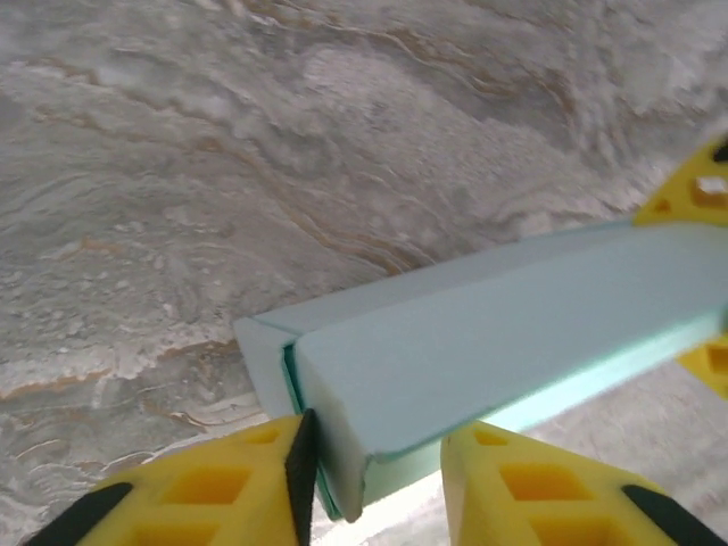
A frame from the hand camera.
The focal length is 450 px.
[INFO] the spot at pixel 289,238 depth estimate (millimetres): 201
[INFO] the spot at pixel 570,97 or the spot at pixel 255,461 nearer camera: spot at pixel 255,461
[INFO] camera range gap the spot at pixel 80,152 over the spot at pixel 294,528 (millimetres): 97
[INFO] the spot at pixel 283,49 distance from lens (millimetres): 210
